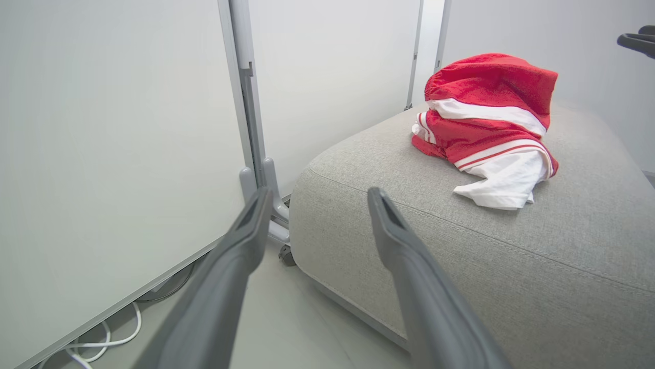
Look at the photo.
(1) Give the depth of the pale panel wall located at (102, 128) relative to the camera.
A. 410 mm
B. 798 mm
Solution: A
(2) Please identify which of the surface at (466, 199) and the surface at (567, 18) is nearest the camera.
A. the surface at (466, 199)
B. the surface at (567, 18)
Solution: A
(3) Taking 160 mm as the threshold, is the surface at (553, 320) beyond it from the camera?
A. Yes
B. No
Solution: A
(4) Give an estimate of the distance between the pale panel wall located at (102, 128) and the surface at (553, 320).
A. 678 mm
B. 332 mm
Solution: A
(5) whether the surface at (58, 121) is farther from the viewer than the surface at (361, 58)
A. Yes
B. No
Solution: B
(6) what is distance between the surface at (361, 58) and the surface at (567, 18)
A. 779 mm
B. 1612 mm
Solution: A
